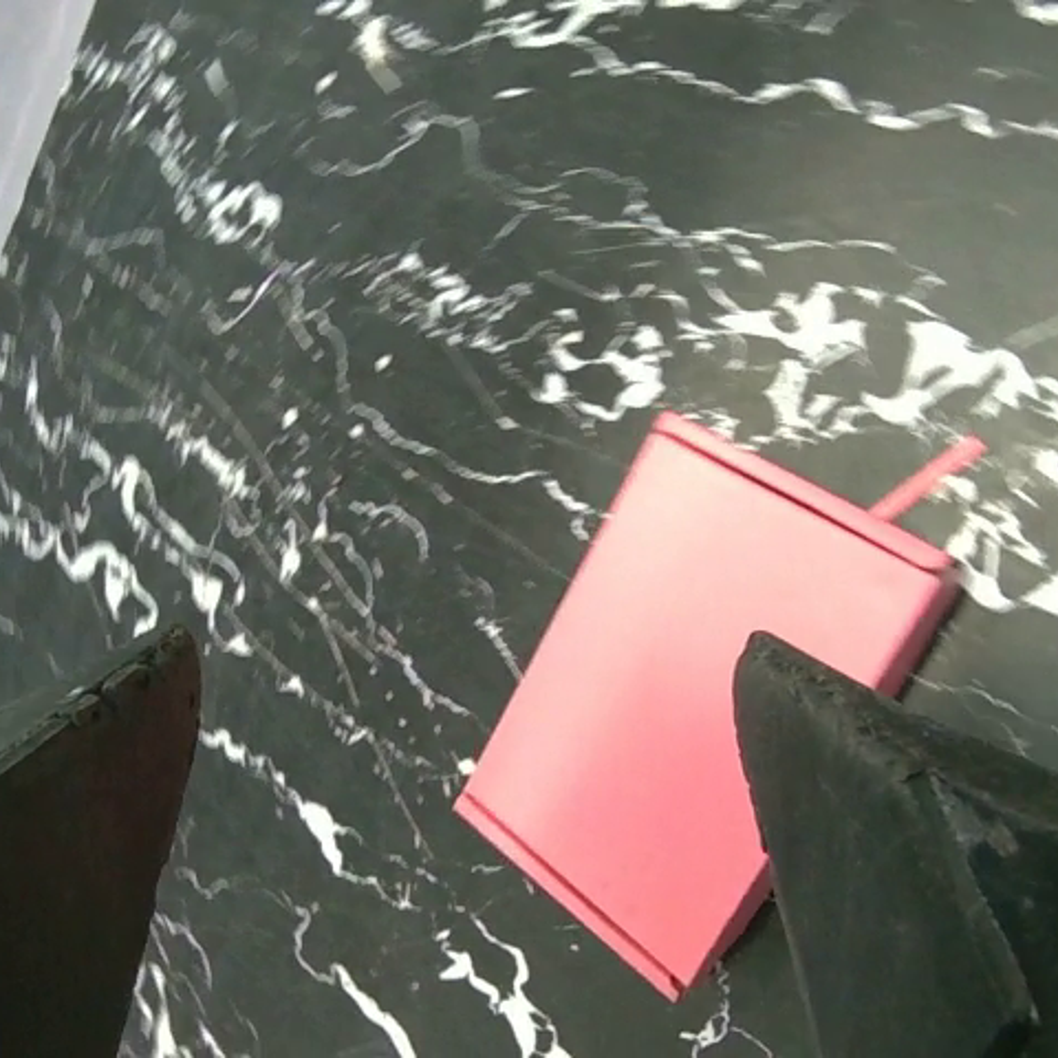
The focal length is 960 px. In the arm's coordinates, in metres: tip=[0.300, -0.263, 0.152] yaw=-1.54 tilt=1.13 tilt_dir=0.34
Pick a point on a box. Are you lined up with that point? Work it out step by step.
Box: pixel (732, 552)
Going straight down, the gripper lands at: (706, 668)
Gap right in the image ~ 0.009 m
Gap up in the image ~ 0.029 m
Image right, in the arm's axes = (cos(yaw), sin(yaw)) = (cos(-1.54), sin(-1.54)) = (0.031, -1.000)
Image up, in the arm's axes = (-sin(yaw), cos(yaw)) = (1.000, 0.031)
Move = gap right * image right + gap up * image up = 0.009 * (0.031, -1.000) + 0.029 * (1.000, 0.031) = (0.029, -0.008) m
Target = tip + move = (0.300, -0.263) + (0.029, -0.008) = (0.329, -0.271) m
Distance to move = sqrt(0.029**2 + (-0.008)**2) = 0.030 m
Lined up (within 0.02 m)? 0.030 >= 0.02, so no
